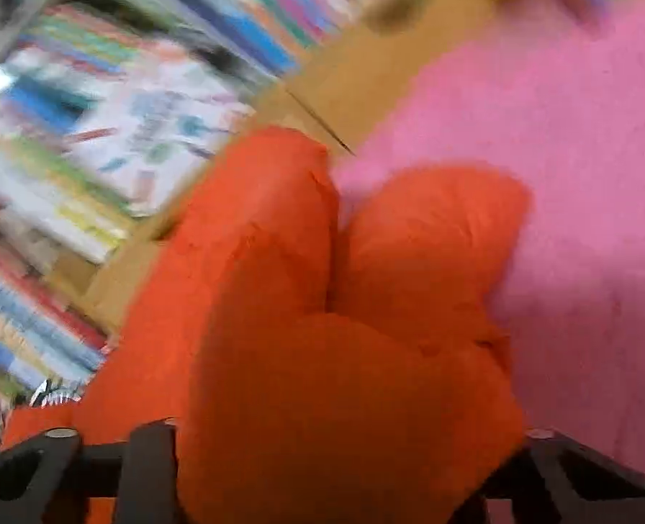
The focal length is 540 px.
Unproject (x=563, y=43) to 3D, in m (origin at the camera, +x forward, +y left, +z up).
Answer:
(0.280, -0.144, 0.130)

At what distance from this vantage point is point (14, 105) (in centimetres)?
41.6

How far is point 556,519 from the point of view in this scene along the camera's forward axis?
0.061 metres

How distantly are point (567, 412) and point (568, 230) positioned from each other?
77 mm

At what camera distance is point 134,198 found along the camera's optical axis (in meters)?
0.399

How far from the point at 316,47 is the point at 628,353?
329mm

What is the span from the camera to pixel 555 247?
190 mm

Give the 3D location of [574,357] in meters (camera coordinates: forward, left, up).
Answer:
(0.152, -0.078, -0.029)

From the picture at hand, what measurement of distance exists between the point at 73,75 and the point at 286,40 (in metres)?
0.193

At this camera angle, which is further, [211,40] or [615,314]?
[211,40]

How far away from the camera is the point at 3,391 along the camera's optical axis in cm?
46.1

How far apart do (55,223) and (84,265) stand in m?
0.050

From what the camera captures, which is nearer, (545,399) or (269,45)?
(545,399)

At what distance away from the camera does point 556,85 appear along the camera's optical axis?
26.0cm

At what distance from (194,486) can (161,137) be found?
0.363 meters

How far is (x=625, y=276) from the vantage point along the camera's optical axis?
0.512ft

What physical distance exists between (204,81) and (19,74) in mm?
187

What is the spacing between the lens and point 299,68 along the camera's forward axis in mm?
392

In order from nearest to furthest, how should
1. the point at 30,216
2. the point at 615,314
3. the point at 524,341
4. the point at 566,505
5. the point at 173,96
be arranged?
the point at 566,505, the point at 615,314, the point at 524,341, the point at 173,96, the point at 30,216

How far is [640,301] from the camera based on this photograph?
14.6cm

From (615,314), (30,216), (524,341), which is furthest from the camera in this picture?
(30,216)

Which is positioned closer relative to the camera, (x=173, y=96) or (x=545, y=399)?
(x=545, y=399)

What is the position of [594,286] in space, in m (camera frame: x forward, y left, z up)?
(0.164, -0.091, -0.008)
